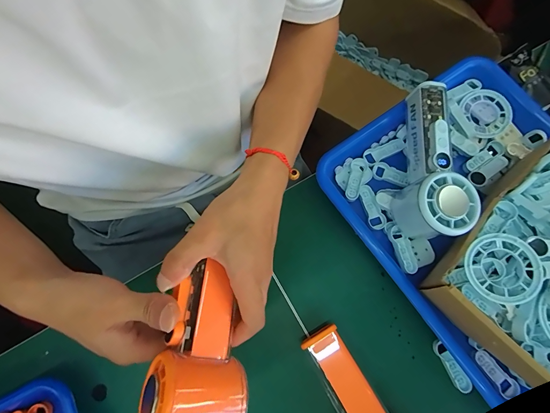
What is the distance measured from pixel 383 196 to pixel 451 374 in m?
0.186

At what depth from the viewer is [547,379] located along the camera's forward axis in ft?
0.727

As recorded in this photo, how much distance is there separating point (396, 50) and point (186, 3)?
2.543ft

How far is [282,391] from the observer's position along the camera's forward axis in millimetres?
369

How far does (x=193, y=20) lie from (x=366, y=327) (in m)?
0.306

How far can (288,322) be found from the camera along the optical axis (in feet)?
1.077

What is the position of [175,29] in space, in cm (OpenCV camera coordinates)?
(-5.6, -9.9, 17.0)

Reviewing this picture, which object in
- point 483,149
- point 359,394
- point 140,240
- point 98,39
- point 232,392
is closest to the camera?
point 98,39

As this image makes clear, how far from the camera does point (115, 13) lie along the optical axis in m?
0.157

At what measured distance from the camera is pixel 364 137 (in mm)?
338

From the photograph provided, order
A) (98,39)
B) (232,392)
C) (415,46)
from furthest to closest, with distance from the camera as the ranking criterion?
(415,46) > (232,392) > (98,39)

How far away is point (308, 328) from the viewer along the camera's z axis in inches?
12.52

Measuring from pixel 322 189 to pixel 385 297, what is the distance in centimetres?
13.2

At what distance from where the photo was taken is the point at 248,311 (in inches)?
8.87

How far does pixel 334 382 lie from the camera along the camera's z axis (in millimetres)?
279

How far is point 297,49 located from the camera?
0.276 metres

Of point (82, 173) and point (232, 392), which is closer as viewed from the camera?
point (232, 392)

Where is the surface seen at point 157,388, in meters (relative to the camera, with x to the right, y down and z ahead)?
(-0.074, 0.115, 0.193)

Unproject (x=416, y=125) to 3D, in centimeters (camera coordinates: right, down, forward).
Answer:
(14.3, -8.1, 30.8)

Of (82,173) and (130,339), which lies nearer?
(130,339)

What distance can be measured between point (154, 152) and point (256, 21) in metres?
0.125

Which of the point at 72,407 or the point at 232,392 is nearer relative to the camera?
the point at 232,392

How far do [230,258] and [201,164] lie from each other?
109mm
